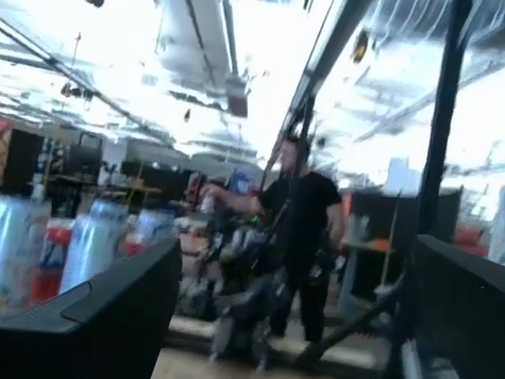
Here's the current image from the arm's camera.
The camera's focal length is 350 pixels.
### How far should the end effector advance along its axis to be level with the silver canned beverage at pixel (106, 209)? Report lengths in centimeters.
about 32.1cm

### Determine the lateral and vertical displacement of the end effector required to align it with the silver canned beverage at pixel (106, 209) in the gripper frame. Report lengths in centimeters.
left 22.1cm, down 11.6cm

